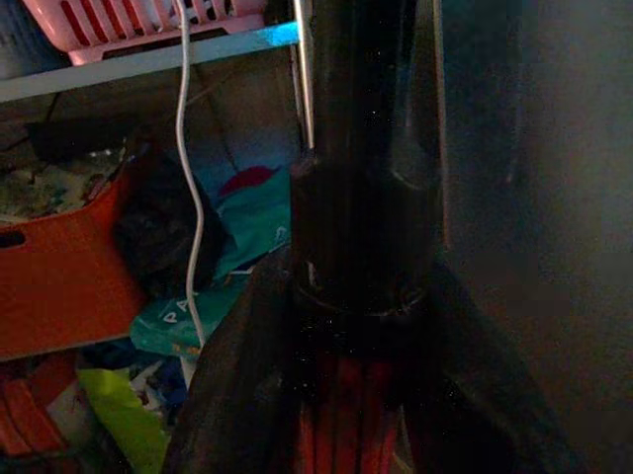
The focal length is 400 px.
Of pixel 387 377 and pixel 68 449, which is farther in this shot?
pixel 68 449

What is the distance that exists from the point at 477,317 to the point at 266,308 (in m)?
0.034

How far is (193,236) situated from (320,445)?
1.631 ft

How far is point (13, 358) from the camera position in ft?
1.998

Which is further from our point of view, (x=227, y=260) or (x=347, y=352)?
(x=227, y=260)

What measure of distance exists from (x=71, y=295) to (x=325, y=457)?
0.555 m

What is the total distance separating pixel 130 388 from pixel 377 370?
699 millimetres

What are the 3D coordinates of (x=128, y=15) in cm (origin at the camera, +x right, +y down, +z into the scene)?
(-19.9, -22.7, 40.4)

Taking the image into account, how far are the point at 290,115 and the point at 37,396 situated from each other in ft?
2.178

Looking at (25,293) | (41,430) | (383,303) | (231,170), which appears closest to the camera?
(383,303)

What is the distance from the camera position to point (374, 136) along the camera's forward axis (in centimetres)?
5.6

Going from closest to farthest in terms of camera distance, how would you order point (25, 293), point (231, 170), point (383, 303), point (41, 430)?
point (383, 303) → point (25, 293) → point (41, 430) → point (231, 170)

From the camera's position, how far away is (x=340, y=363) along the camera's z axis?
68 millimetres

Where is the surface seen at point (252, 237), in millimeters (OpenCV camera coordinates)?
(-104, 4, 604)

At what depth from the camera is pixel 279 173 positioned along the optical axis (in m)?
0.747

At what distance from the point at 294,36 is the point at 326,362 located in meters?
0.438

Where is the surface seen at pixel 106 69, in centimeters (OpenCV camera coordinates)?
(-23.3, -18.0, 42.5)

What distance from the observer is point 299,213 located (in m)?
0.061

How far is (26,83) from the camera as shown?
1.387 ft

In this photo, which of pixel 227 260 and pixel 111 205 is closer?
pixel 111 205

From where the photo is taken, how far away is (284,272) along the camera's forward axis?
72 mm

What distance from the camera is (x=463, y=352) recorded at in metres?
0.060

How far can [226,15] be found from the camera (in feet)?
1.384
